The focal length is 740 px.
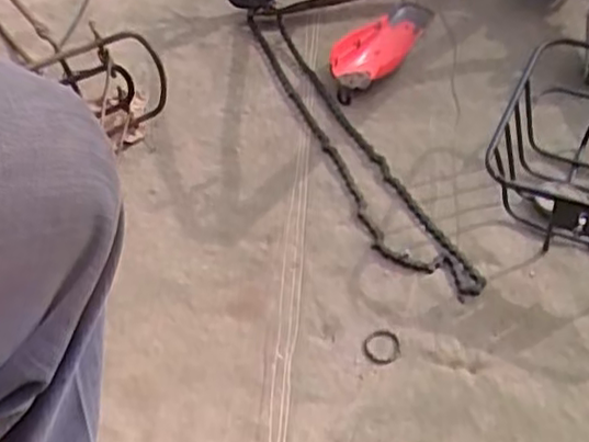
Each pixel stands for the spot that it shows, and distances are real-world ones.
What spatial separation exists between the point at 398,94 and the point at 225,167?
23.0 centimetres

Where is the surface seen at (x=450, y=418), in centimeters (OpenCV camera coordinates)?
(14.3, 18.1, 69.2)

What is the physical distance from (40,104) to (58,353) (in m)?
0.123

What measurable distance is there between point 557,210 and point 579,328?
0.119m

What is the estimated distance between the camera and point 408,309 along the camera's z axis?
766 mm

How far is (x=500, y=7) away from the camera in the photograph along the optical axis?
101.0cm

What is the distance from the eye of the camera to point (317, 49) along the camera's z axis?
1005mm

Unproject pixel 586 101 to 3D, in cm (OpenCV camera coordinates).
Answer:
(32.6, -13.4, 83.6)

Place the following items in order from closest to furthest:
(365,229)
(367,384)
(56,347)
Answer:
1. (56,347)
2. (367,384)
3. (365,229)

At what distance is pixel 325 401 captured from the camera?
723 mm

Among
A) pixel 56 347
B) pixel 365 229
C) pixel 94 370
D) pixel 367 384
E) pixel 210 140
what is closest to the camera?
pixel 56 347

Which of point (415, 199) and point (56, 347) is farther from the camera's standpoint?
point (415, 199)

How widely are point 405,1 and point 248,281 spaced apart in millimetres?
465

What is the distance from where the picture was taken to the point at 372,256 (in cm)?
80.5

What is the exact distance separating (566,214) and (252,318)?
0.328 m

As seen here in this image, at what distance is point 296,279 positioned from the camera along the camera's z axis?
0.803m

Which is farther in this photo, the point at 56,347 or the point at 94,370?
the point at 94,370

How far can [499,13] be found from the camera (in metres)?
1.001

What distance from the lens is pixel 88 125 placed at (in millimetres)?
350

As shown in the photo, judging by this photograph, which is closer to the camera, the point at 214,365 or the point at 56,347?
the point at 56,347

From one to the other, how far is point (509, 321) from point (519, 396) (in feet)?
0.253

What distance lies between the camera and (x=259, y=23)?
1031mm

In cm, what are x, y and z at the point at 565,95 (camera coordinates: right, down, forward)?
(30.3, -14.0, 83.7)
